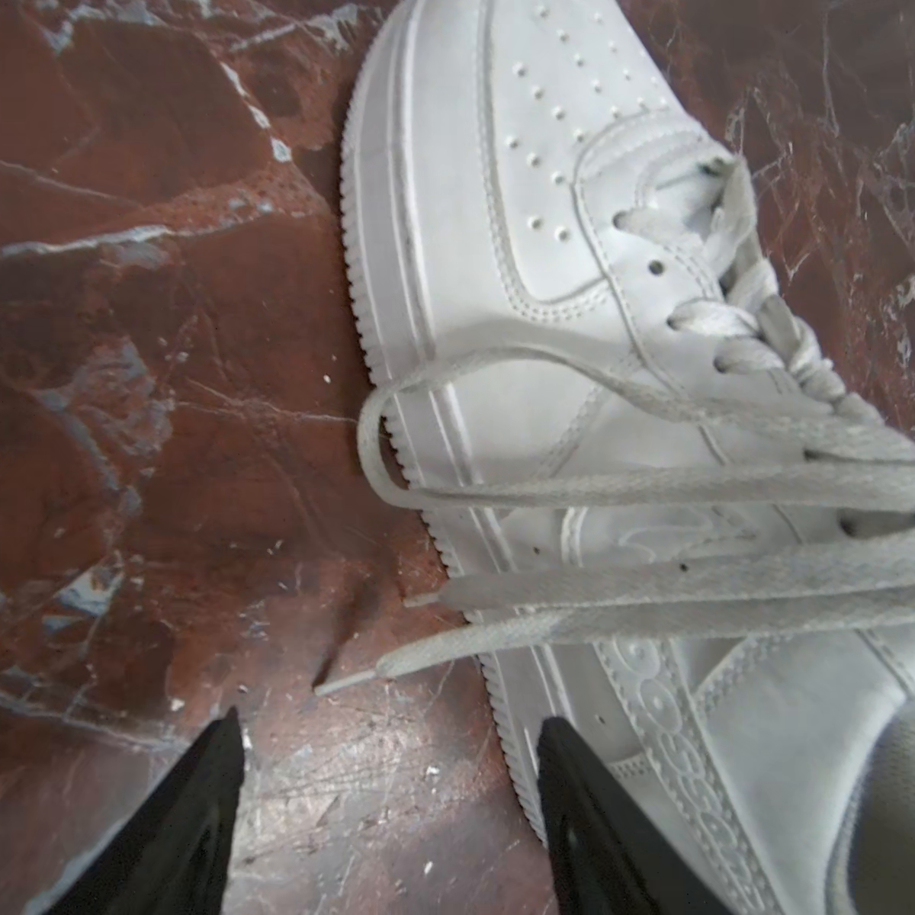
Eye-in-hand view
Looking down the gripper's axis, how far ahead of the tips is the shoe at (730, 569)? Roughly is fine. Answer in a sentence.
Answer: Ignoring sideways offset, the shoe at (730, 569) is ahead of the fingertips along the gripper's pointing direction by 2 centimeters.
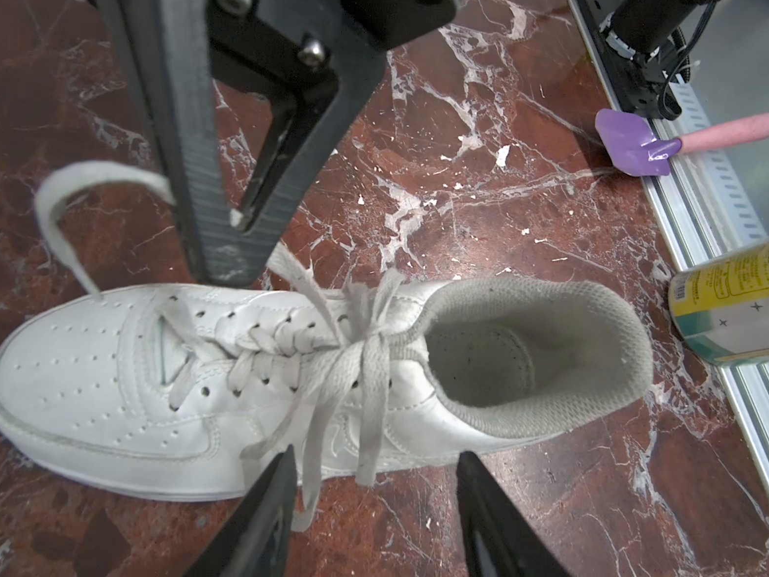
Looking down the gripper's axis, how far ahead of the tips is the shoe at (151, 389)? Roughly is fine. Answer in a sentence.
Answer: Ignoring sideways offset, the shoe at (151, 389) is ahead of the fingertips along the gripper's pointing direction by 4 centimeters.
